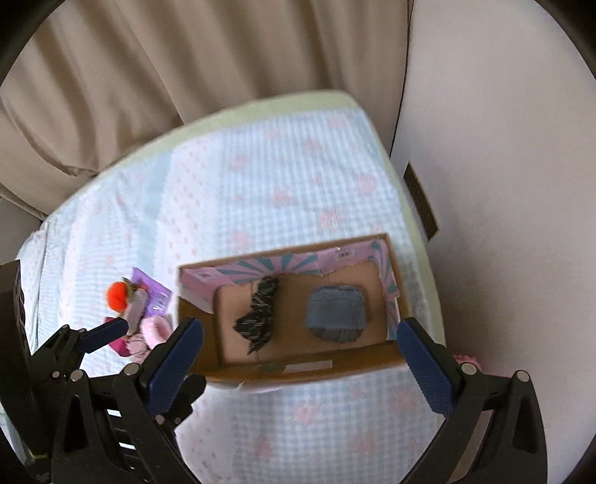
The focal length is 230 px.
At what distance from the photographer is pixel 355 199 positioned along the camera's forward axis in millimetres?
417

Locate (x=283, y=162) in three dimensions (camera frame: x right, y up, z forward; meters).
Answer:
(-0.032, 0.198, 0.474)

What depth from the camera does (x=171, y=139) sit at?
0.594 m

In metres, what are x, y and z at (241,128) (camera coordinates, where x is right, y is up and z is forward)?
(-0.151, 0.334, 0.538)

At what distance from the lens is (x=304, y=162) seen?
464 millimetres

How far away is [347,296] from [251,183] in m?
0.313

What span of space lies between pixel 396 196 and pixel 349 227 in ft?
0.394

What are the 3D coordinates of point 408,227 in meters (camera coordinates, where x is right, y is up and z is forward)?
(0.202, 0.046, 0.384)

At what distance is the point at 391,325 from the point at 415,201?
1.717 feet

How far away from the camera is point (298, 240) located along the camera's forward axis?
40.3cm

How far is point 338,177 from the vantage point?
44.0 centimetres

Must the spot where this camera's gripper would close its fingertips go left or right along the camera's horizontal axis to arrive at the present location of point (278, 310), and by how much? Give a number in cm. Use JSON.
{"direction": "left", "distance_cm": 3.2}

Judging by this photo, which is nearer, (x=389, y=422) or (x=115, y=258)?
(x=389, y=422)

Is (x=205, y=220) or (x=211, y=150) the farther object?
(x=211, y=150)

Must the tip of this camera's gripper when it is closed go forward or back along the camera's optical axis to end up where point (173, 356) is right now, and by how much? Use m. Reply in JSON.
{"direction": "back", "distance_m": 0.049}

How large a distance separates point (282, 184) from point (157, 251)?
0.320 meters

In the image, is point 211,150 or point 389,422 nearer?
point 389,422

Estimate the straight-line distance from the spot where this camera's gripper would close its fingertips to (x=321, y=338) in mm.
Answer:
200

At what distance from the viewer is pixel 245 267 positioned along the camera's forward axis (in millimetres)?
327

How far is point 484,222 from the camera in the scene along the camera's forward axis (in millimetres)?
360

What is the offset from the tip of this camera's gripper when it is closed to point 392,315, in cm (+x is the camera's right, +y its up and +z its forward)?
(13.3, -5.3, 17.2)

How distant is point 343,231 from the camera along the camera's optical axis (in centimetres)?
39.4

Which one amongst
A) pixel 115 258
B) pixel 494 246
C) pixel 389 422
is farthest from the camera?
pixel 115 258

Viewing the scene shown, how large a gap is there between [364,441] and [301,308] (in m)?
0.256

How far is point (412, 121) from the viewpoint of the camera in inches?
21.36

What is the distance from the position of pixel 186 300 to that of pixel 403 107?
774 mm

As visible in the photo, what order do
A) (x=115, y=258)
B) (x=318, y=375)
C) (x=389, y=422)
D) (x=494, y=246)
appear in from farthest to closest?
(x=115, y=258) → (x=494, y=246) → (x=389, y=422) → (x=318, y=375)
